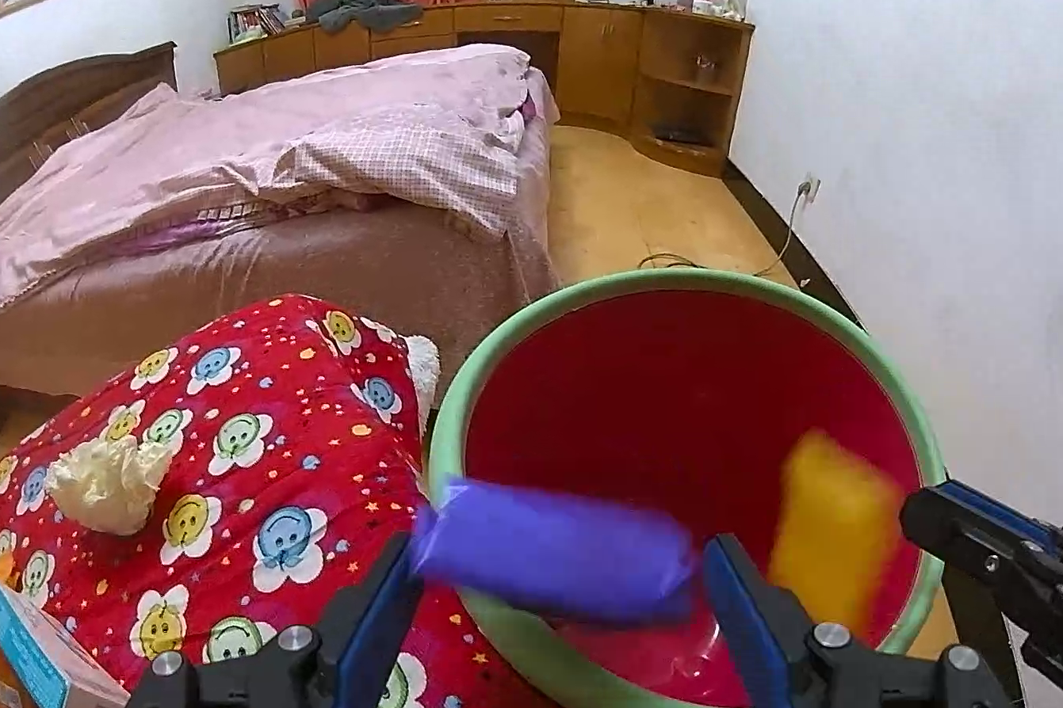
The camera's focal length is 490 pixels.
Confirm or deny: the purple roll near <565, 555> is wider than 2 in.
No.
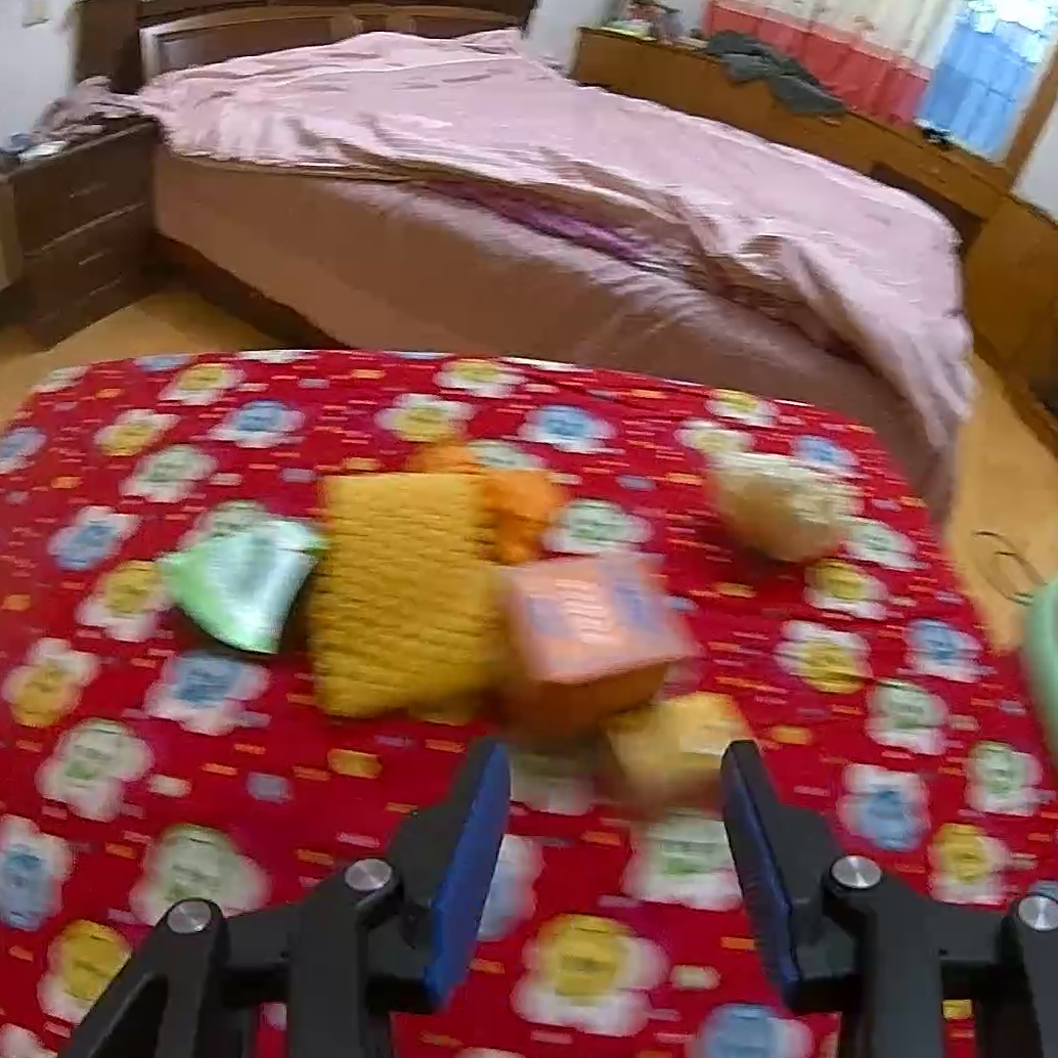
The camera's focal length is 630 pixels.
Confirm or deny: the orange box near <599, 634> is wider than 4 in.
No.
